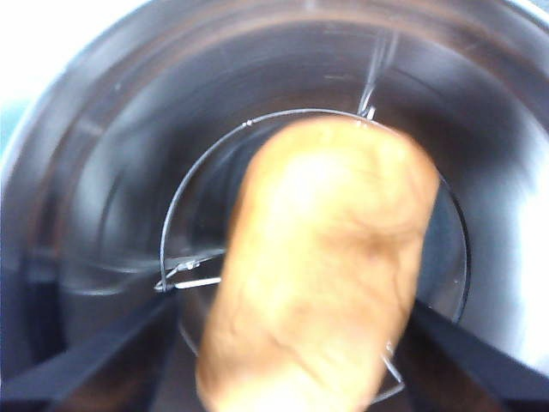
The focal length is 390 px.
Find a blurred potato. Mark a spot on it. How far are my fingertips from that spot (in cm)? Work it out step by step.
Where the fingertips would meet: at (284, 297), depth ~ 12.3 cm
Blurred potato: at (316, 265), depth ~ 9.1 cm
Forward = object depth - fingertip depth = 9.1 - 12.3 = -3.2 cm
Right of the fingertips ~ 0.7 cm
Down from the fingertips ~ -1.5 cm
Straight-line distance = sqrt(forward**2 + right**2 + down**2) = sqrt((-3.2)**2 + 0.7**2 + (-1.5)**2) = 3.6 cm
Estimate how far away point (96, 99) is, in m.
0.134
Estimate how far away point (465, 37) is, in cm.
12.4
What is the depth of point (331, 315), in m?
0.090
